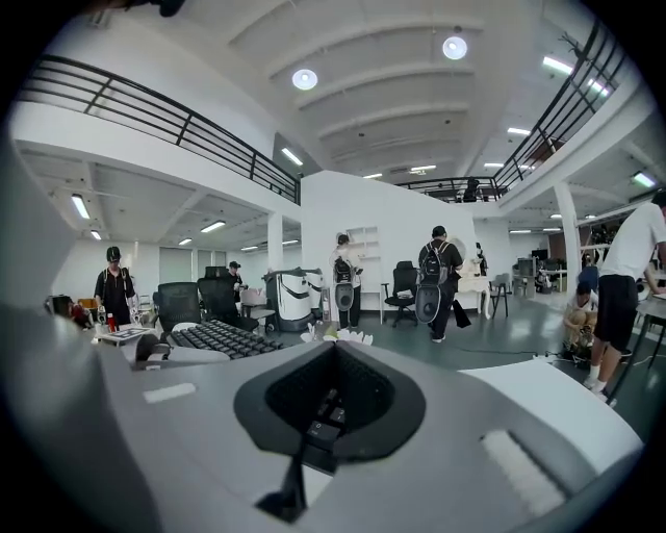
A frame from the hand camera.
**Question:** Estimate depth: the spot at 278,193. Roughly is fine. Reply in plain English.
**Answer:** Seen from the camera, the spot at 278,193 lies at a depth of 3.5 metres.

**Question:** Estimate depth: the spot at 256,278. Roughly is fine. Reply in plain English.
**Answer:** Seen from the camera, the spot at 256,278 lies at a depth of 5.8 metres.

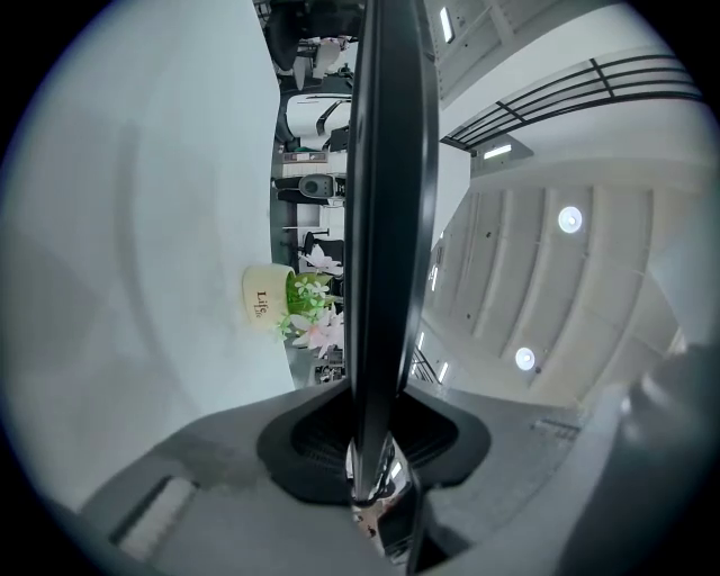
**Question:** Estimate depth: the spot at 290,278. Roughly is fine. Reply in plain English.
**Answer:** Seen from the camera, the spot at 290,278 lies at a depth of 0.3 metres.

**Question:** Estimate depth: the spot at 316,170. Roughly is fine. Reply in plain English.
**Answer:** Seen from the camera, the spot at 316,170 lies at a depth of 2.1 metres.

